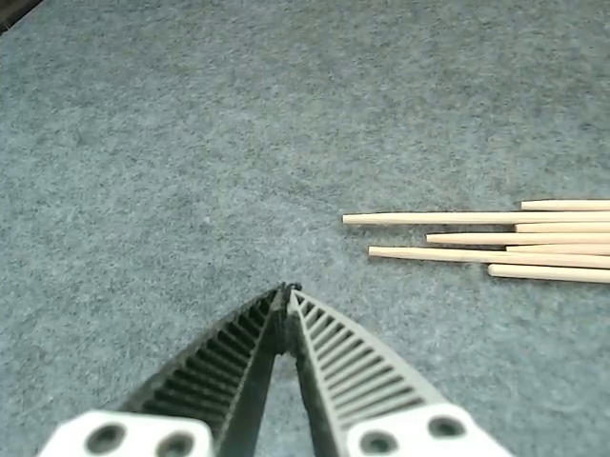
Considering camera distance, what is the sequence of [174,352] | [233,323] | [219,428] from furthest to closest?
1. [174,352]
2. [233,323]
3. [219,428]

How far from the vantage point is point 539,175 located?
229 mm

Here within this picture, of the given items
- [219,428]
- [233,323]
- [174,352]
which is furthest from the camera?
[174,352]

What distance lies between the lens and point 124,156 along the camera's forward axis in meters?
0.264

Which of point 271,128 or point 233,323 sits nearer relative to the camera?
point 233,323

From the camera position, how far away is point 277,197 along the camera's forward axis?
23.6cm

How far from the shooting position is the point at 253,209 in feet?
0.764

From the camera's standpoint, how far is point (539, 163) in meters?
0.233

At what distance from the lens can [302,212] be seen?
229 millimetres

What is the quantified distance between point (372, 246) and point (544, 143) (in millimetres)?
116

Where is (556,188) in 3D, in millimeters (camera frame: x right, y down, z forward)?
(134, -18, 224)

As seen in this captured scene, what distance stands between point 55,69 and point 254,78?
154 millimetres

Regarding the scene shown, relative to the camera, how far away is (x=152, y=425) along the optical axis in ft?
0.246

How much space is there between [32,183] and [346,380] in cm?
24.2

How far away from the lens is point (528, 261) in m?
0.202

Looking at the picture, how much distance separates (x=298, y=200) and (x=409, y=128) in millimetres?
81

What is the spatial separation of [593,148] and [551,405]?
14.3cm

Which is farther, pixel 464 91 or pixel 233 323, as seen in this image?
pixel 464 91

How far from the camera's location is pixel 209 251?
0.728ft

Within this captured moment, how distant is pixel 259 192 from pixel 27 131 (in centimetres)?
16.9

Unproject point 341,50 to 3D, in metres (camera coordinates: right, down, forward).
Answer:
(0.031, -0.118, 0.296)

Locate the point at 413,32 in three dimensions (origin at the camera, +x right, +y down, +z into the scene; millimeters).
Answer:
(80, -131, 299)

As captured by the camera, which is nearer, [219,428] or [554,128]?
[219,428]
